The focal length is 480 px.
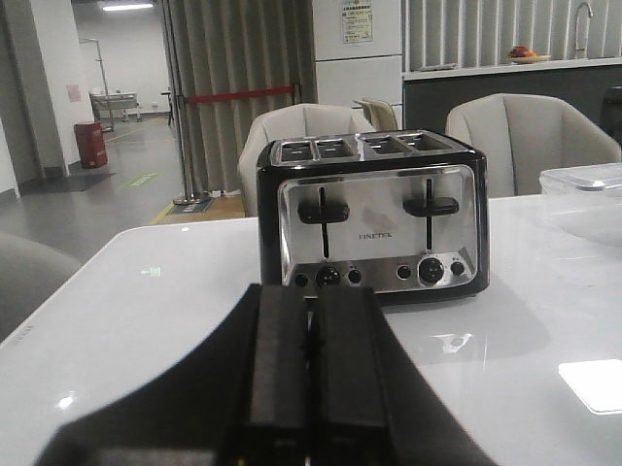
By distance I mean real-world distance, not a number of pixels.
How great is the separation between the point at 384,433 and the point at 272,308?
0.042 metres

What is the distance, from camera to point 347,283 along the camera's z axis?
0.524m

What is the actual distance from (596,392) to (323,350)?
39.7 centimetres

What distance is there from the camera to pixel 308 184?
49.8 cm

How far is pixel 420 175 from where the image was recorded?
50.2 cm

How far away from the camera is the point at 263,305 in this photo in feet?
0.348

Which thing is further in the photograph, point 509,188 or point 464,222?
point 509,188

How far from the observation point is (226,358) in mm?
82

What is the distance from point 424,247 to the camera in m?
0.525

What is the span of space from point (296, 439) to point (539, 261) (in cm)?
64.7

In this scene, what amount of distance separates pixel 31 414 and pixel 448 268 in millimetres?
426

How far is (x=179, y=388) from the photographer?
7.2cm

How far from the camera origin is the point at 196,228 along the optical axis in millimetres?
892

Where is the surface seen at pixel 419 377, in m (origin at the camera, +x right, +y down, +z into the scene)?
(0.019, 0.029, 0.083)

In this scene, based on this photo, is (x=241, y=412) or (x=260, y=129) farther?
(x=260, y=129)

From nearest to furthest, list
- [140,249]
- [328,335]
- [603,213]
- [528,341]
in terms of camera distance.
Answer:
[328,335] < [528,341] < [603,213] < [140,249]

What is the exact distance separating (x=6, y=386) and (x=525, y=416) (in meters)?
0.466

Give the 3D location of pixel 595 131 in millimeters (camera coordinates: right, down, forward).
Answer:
(786, -222, 1332)

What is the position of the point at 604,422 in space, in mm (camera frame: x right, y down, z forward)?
(219, 158, 358)

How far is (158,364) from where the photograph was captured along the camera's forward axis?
476 millimetres

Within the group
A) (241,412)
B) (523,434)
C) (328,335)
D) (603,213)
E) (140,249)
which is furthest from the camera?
(140,249)

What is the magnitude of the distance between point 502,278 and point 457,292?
104mm
